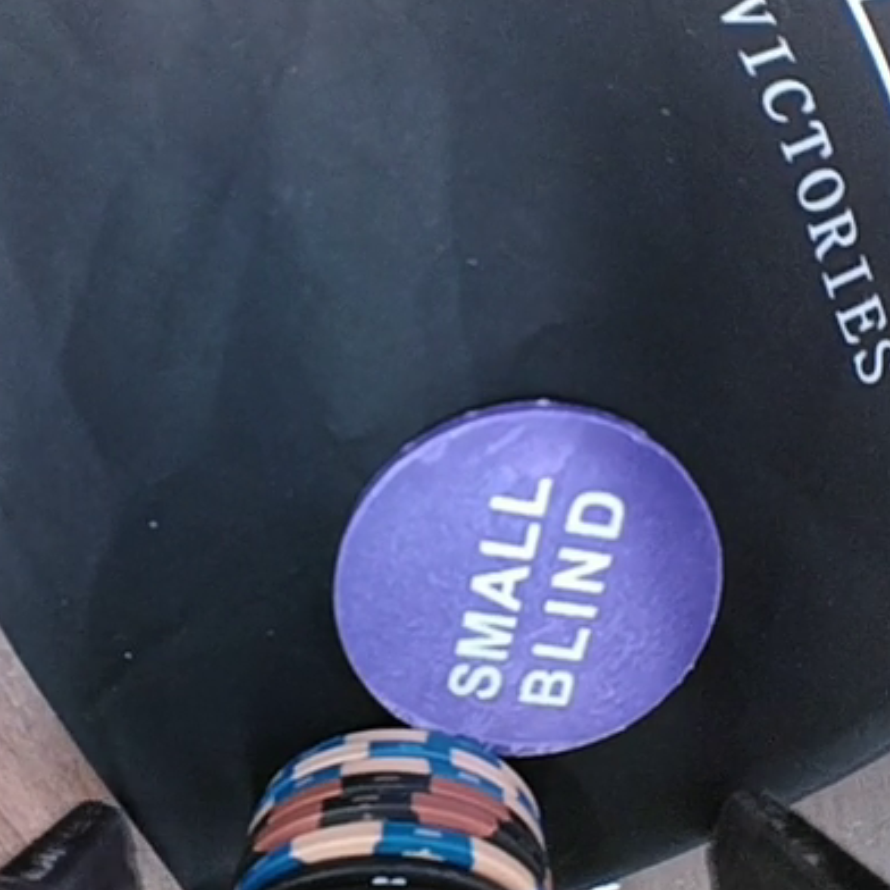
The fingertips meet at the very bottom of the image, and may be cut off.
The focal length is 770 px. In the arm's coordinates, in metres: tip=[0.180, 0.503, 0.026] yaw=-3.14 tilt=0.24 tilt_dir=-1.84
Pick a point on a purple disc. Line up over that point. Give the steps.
Purple disc: at (530, 568)
Going straight down, the gripper lands at: (422, 836)
Error right in the picture ≈ 0.012 m
Error up in the picture ≈ 0.040 m
Picture right, in the arm's axes = (cos(yaw), sin(yaw)) = (cos(-3.14), sin(-3.14)) = (-1.000, -0.002)
Picture up, in the arm's axes = (-sin(yaw), cos(yaw)) = (0.002, -1.000)
Move = error right × picture right + error up × picture up = 0.012 × (-1.000, -0.002) + 0.040 × (0.002, -1.000) = (-0.012, -0.040) m
New position = tip + move = (0.180, 0.503) + (-0.012, -0.040) = (0.168, 0.463) m
Length of the move = √((-0.012)² + (-0.040)²) = 0.042 m
Already lined up (within 0.02 m)? 0.042 ≥ 0.02, so no
